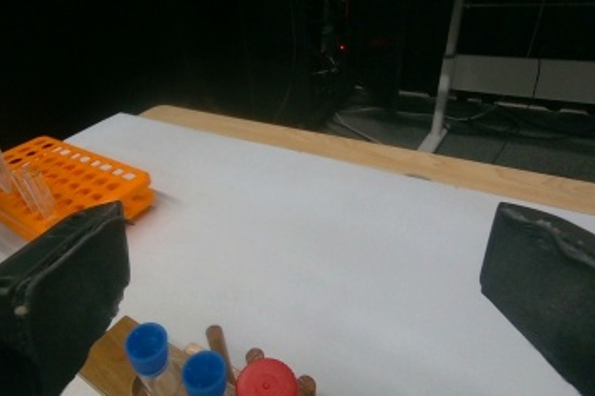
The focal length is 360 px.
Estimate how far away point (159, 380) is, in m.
0.151
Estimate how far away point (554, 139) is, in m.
1.620
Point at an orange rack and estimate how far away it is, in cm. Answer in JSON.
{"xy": [91, 181], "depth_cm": 40.4}
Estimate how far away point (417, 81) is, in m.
2.077
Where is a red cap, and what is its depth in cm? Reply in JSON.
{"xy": [266, 380], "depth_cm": 11.7}
